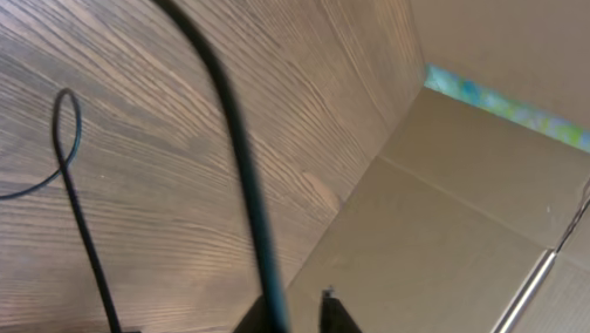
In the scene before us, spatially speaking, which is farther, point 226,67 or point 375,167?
point 375,167

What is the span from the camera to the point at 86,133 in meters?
0.40

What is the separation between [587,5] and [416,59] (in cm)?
38.4

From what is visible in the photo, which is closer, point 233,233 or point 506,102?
point 233,233

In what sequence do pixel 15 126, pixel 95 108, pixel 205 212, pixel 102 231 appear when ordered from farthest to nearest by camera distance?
1. pixel 205 212
2. pixel 102 231
3. pixel 95 108
4. pixel 15 126

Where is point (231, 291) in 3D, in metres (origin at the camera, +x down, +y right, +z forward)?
(0.251, -0.128, 0.757)

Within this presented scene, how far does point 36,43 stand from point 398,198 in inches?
30.10

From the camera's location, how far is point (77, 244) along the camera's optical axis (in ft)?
1.47

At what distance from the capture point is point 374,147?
0.92 metres

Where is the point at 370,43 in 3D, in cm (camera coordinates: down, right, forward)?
(-22.3, 13.8, 70.1)

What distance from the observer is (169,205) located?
52.5 centimetres

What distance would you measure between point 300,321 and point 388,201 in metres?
0.36

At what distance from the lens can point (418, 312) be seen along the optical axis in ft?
2.66

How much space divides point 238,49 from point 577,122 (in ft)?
2.27

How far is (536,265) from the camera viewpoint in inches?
29.45

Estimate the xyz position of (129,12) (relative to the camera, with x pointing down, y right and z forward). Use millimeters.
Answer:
(-147, -159, 371)

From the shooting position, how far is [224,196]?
0.60 meters

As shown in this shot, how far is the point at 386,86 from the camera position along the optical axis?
82.4cm

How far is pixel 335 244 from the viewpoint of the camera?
36.72 inches

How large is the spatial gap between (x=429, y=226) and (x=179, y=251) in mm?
555

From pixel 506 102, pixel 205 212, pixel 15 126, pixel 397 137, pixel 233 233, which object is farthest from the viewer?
pixel 397 137

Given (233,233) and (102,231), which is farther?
(233,233)

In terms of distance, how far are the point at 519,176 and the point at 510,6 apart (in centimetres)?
38.7
